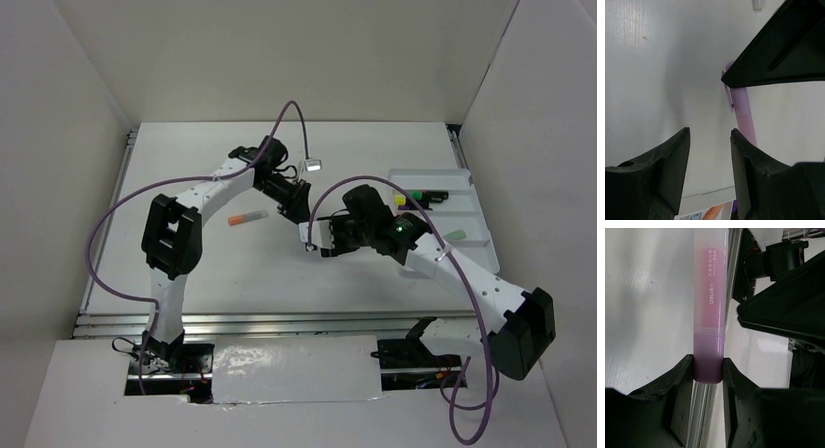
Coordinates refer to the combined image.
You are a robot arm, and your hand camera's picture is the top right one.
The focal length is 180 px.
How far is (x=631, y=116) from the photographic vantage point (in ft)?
0.898

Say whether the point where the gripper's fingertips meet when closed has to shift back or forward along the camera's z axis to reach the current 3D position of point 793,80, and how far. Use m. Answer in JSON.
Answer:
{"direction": "back", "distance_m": 0.019}

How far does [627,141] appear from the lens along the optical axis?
0.917ft

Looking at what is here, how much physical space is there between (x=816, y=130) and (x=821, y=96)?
10.3cm

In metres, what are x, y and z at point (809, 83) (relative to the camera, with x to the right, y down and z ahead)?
(0.247, -0.069, 0.464)

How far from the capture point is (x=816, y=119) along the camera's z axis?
20.62 inches

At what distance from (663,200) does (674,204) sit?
2.3 centimetres

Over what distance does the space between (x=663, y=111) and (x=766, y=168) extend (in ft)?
0.819

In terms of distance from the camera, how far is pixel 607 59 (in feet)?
0.790

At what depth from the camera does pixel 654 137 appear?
0.299 m

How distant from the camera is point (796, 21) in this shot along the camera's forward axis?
4.43 inches

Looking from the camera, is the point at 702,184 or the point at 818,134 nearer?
the point at 702,184

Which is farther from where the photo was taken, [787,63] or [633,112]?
[633,112]

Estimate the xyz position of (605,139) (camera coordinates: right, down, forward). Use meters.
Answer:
(-0.162, 0.043, 0.264)

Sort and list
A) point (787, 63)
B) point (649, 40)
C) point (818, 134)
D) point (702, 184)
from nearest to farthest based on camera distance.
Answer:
point (787, 63) < point (649, 40) < point (702, 184) < point (818, 134)

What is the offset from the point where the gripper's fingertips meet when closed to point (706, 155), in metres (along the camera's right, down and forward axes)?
(-0.013, 0.073, 0.212)

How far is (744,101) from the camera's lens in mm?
152

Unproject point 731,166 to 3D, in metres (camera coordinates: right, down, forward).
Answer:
(0.036, 0.125, 0.401)

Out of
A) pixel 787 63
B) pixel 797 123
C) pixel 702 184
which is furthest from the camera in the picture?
pixel 797 123

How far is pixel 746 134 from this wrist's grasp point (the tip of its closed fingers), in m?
0.036

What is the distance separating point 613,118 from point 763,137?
0.319 m

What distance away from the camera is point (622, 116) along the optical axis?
0.267 meters

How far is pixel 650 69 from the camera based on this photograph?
0.269 m

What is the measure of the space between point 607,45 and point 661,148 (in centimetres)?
20.6

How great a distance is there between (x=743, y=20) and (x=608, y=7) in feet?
0.699

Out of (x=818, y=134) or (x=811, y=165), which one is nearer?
(x=811, y=165)

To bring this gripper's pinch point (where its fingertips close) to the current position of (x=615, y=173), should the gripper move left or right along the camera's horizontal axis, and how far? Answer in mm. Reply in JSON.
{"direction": "left", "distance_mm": 20}
